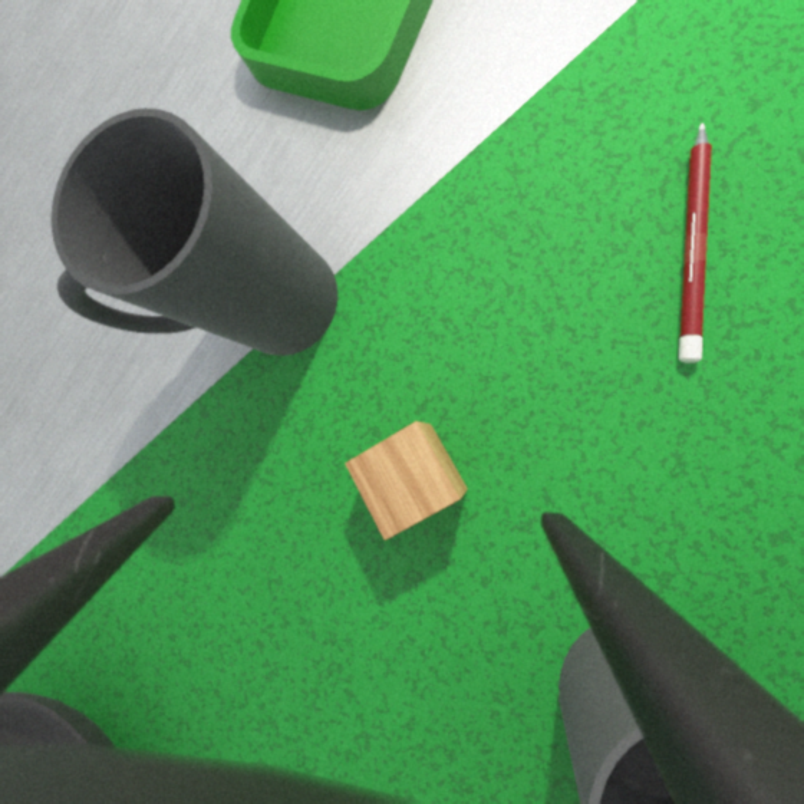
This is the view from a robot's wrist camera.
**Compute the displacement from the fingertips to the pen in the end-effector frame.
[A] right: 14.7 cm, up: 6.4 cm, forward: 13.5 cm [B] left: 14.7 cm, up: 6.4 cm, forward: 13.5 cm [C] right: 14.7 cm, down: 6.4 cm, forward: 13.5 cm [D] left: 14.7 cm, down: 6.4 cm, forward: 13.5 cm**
[A]

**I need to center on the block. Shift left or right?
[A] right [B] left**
[A]

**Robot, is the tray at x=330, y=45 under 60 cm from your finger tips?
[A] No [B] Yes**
[B]

